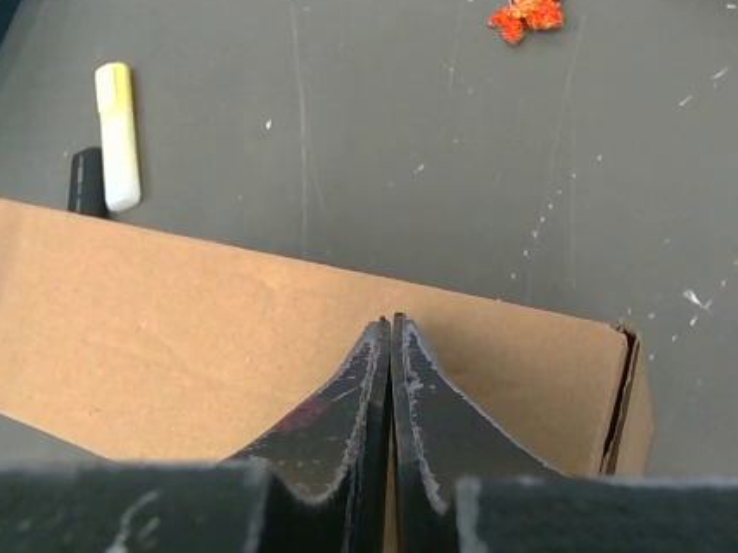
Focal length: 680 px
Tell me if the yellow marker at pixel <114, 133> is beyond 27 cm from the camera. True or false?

True.

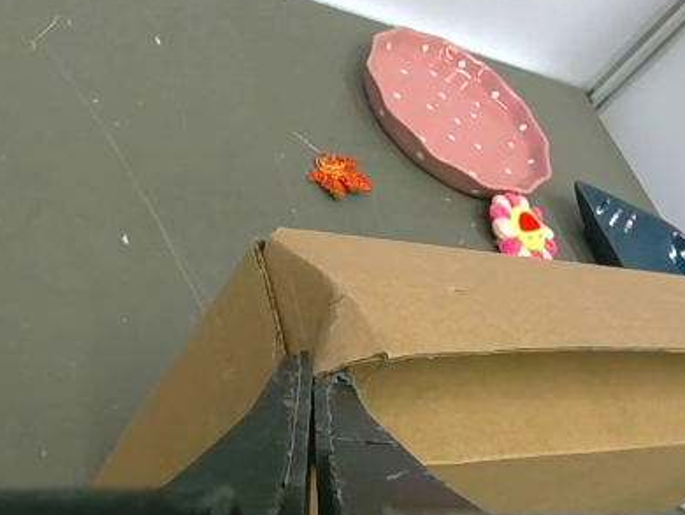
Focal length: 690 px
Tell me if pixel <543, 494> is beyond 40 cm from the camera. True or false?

False.

